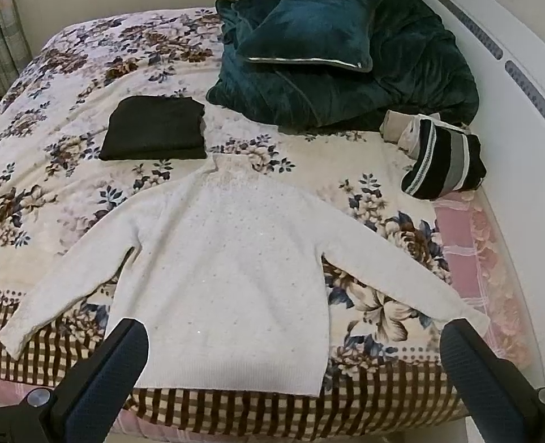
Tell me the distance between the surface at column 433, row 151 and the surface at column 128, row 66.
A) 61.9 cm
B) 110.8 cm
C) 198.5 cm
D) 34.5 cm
B
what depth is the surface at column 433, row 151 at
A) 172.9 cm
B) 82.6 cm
B
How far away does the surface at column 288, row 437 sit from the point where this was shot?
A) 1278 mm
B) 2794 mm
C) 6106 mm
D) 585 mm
D
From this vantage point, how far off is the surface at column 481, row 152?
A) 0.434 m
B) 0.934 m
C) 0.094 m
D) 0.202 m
B
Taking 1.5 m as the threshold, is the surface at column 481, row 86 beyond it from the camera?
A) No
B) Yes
A
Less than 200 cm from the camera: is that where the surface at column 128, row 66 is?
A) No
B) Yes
B
